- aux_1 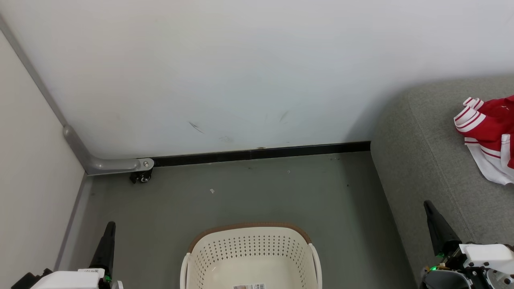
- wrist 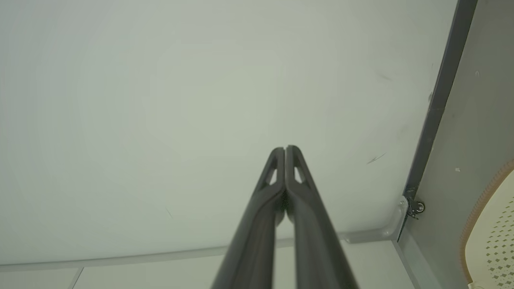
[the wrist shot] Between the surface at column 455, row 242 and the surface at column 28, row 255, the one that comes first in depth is the surface at column 455, row 242.
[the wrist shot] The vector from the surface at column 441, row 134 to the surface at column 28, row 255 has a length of 141.1 cm.
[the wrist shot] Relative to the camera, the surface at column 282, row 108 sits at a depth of 58.4 cm.
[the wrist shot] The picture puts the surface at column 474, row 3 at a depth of 44.1 cm.
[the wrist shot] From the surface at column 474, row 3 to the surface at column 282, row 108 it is 44.7 cm.
